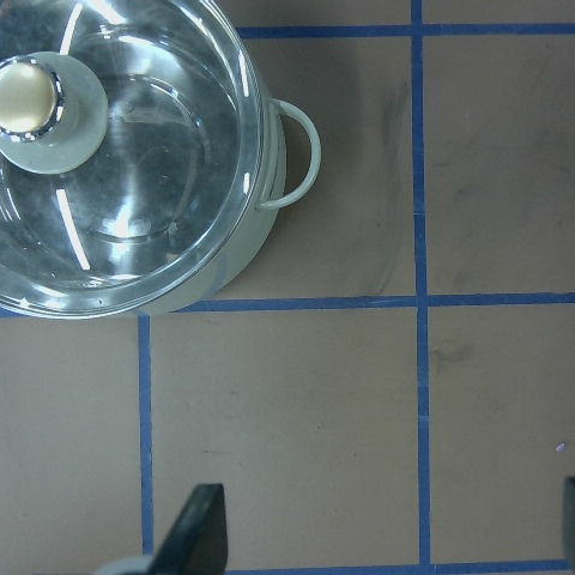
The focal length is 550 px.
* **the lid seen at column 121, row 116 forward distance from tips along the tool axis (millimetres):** 241
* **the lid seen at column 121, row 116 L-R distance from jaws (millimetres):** left by 171
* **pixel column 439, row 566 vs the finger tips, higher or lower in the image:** lower
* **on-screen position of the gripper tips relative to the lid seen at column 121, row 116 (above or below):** below
